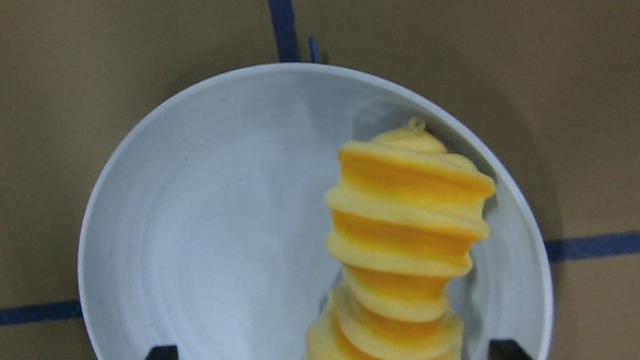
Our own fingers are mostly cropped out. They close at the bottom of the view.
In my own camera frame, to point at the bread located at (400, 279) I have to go up.
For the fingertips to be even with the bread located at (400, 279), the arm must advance 2.2 centimeters.
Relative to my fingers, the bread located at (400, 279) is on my right.
